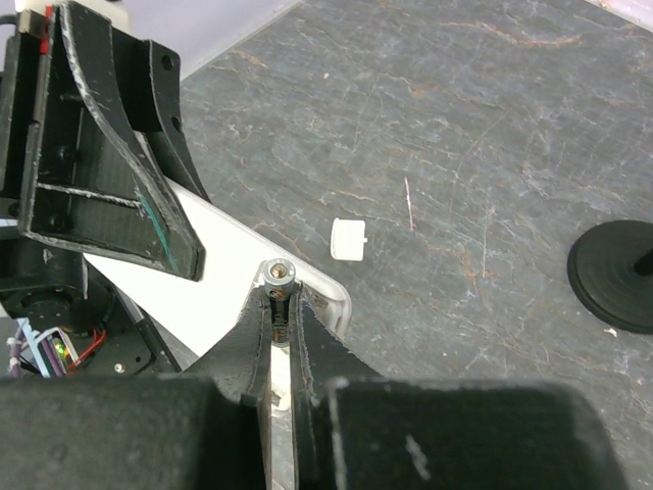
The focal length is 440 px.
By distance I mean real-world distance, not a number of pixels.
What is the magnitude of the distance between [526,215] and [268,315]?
45.0 cm

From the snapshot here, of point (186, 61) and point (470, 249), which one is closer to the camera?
point (470, 249)

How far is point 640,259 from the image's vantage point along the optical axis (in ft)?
1.43

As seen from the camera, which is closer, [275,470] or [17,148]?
[17,148]

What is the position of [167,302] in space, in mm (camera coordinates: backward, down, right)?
(-174, 23, -65)

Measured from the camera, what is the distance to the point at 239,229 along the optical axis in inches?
6.41

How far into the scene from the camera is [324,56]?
2.067 feet

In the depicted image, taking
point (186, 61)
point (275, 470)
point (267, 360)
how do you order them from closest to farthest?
1. point (267, 360)
2. point (275, 470)
3. point (186, 61)

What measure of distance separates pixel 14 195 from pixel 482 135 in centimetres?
50.0

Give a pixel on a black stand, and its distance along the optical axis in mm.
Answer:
(638, 274), 441 mm

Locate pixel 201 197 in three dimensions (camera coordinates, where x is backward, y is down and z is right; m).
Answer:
(-0.193, -0.021, -0.056)

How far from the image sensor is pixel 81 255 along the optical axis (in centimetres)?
41.3

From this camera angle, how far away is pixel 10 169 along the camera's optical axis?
0.582 ft

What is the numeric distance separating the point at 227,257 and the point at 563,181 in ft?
1.52

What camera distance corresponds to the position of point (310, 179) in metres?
0.54

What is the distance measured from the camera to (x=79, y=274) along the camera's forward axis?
39.3 cm

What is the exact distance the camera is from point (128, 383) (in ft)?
0.11

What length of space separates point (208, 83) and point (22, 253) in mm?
374
